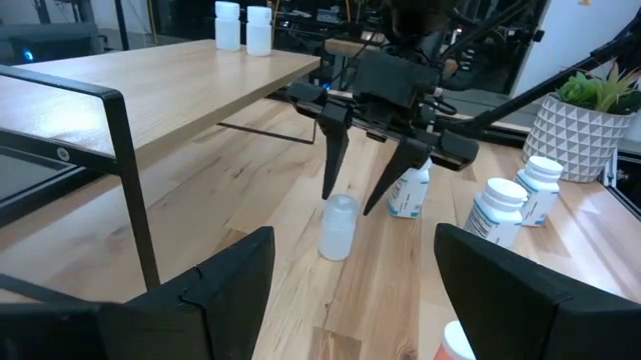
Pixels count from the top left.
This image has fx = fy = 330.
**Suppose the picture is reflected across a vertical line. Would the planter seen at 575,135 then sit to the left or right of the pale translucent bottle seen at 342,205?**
Left

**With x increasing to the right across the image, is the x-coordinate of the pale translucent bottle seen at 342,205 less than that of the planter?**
Yes

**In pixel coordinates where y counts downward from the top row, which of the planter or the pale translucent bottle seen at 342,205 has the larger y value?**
The pale translucent bottle

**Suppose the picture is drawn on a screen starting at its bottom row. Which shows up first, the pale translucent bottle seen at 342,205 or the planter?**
The pale translucent bottle

